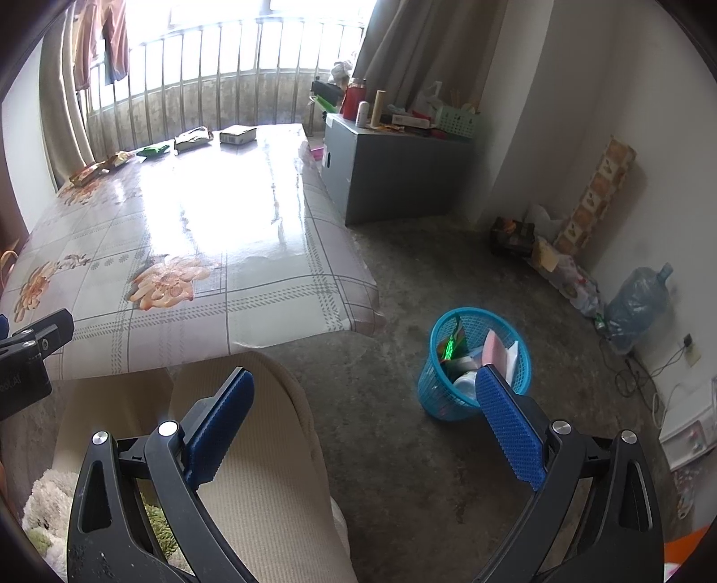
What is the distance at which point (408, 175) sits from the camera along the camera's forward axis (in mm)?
1037

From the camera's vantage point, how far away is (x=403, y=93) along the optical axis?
41.04 inches

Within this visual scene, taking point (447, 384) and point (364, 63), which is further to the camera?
point (364, 63)

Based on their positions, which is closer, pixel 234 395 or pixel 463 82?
pixel 234 395

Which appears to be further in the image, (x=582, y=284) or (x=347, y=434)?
(x=582, y=284)

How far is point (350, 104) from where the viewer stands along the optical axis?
92.2cm

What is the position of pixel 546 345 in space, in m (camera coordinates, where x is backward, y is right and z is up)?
(-0.860, 0.674, -0.188)

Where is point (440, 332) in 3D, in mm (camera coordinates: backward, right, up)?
(-588, 164, -82)

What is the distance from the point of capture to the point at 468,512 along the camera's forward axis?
1.566 ft

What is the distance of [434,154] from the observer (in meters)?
1.004

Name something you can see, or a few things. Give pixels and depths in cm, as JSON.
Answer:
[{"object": "concrete floor", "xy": [403, 449], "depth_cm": 58.2}]

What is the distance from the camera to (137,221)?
27.1 cm

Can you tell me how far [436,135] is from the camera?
3.188 ft

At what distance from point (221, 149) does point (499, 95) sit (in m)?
1.172

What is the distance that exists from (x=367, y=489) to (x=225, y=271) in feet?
1.794

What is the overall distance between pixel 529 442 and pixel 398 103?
139.4cm

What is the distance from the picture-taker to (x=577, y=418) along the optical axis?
2.190ft

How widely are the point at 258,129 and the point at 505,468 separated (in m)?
1.065
